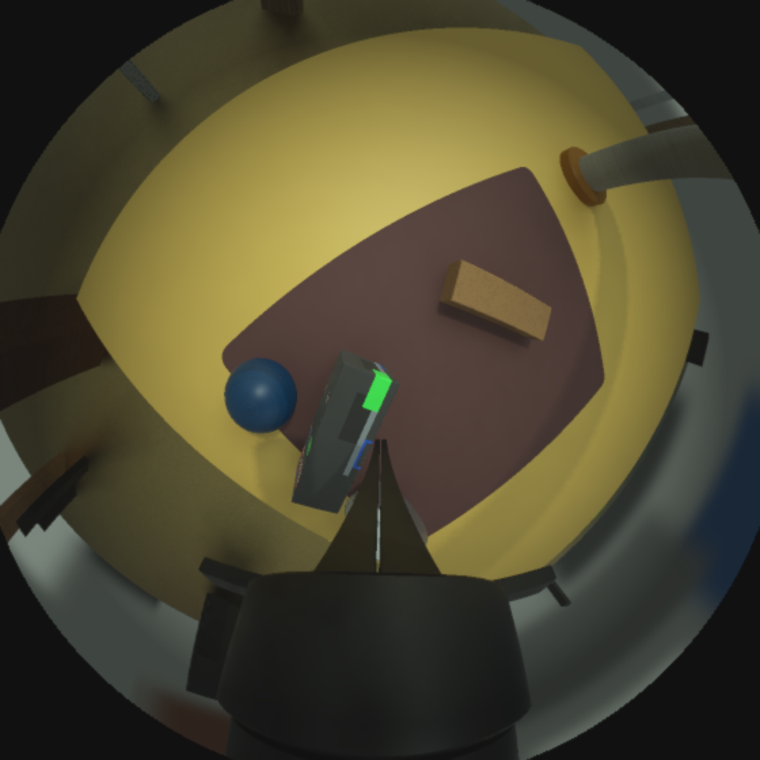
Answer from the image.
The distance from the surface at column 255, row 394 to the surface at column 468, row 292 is 17.4 cm.
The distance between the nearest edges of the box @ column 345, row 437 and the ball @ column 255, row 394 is 1.9 cm.
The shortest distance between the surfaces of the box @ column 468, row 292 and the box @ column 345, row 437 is 7.4 cm.
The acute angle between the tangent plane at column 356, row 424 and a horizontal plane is 0°.
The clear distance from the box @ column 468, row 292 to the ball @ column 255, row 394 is 13.4 cm.
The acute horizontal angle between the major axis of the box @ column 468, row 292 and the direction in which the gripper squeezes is 15°.
